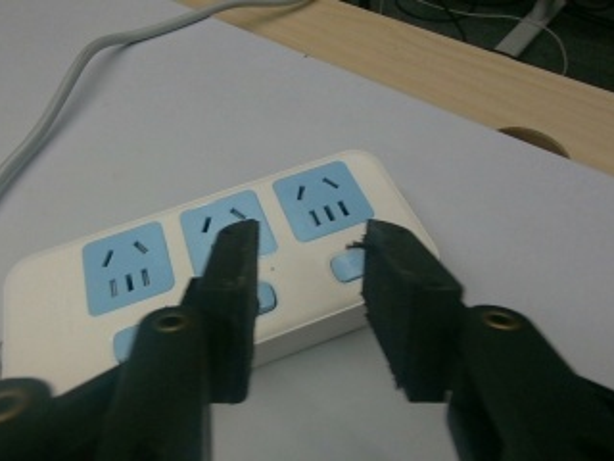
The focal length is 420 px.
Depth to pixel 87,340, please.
approx. 145 millimetres
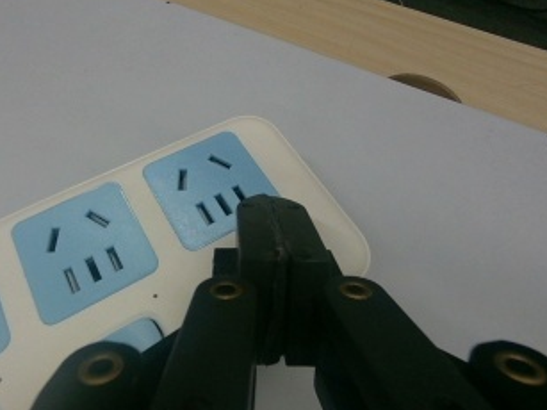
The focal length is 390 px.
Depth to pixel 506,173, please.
approx. 174 millimetres
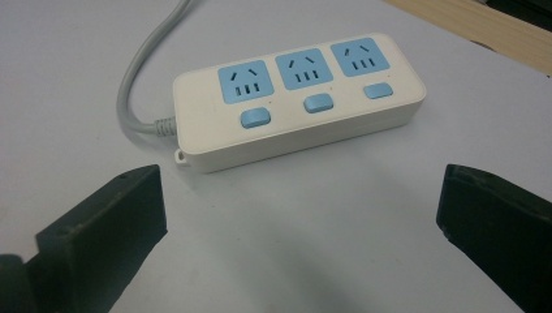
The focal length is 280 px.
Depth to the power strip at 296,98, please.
approx. 186 millimetres
